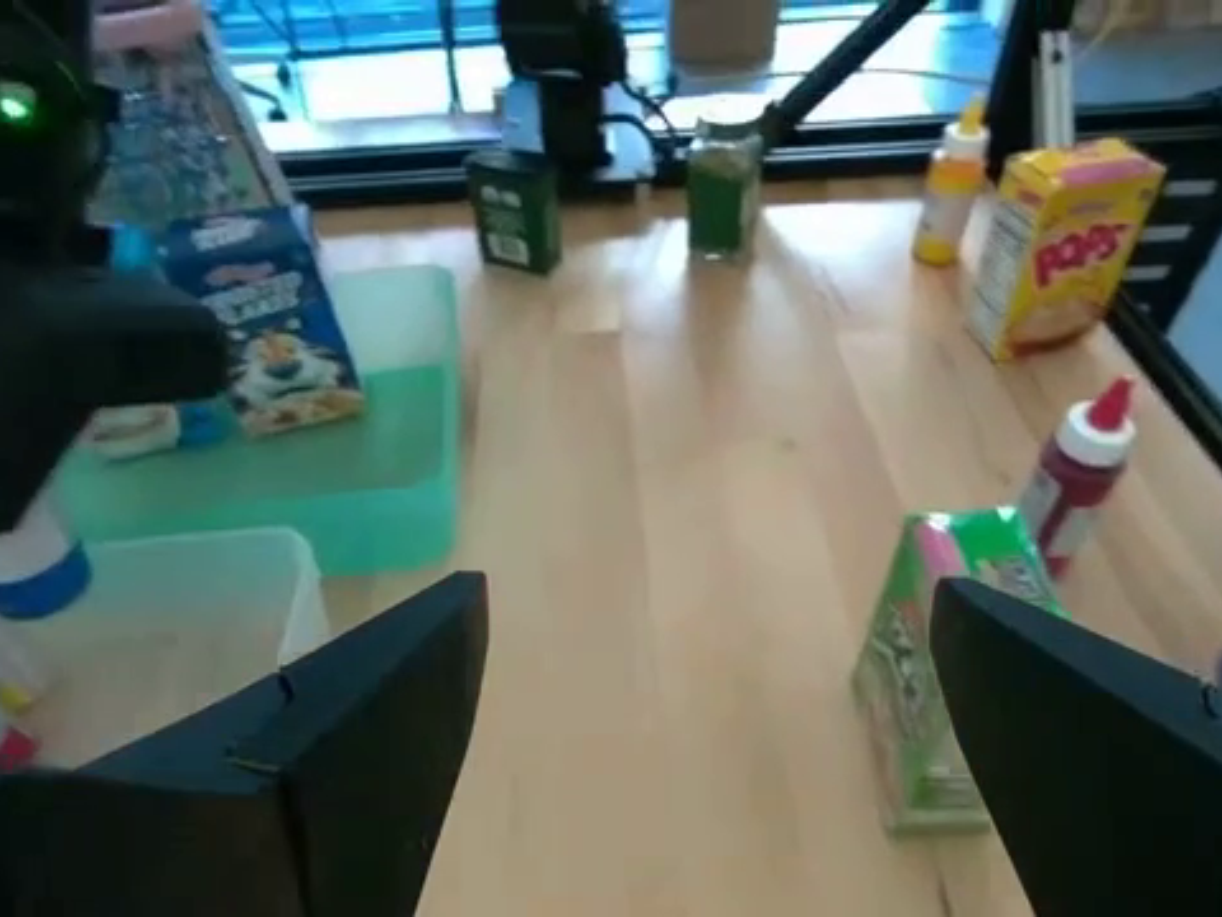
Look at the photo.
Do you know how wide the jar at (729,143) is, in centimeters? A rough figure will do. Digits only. 5
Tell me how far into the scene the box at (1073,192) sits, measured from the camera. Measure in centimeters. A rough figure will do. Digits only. 45
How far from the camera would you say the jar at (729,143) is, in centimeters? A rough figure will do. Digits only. 56
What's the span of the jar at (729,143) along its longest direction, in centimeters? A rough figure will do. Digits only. 11
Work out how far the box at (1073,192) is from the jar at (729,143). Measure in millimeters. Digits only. 219
